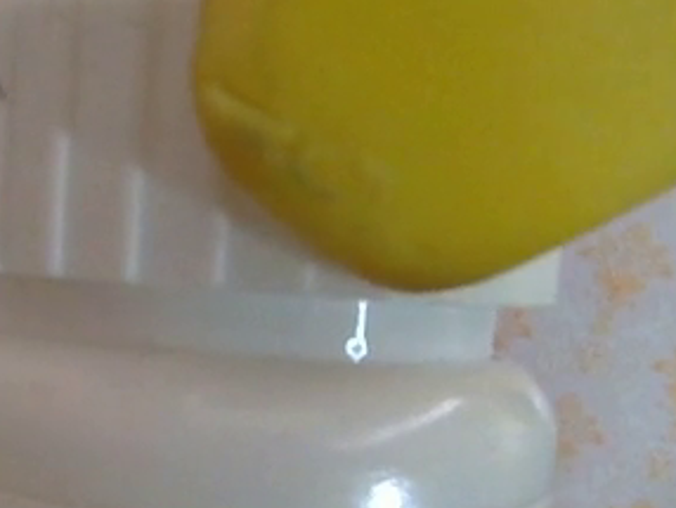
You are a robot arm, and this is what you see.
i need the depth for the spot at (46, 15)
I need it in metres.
0.05 m
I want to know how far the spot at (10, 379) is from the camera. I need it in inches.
2 in
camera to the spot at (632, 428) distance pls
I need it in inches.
26 in
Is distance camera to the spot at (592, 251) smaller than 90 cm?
Yep
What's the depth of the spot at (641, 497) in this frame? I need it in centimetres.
68 cm
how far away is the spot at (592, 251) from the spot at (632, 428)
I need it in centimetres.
13 cm
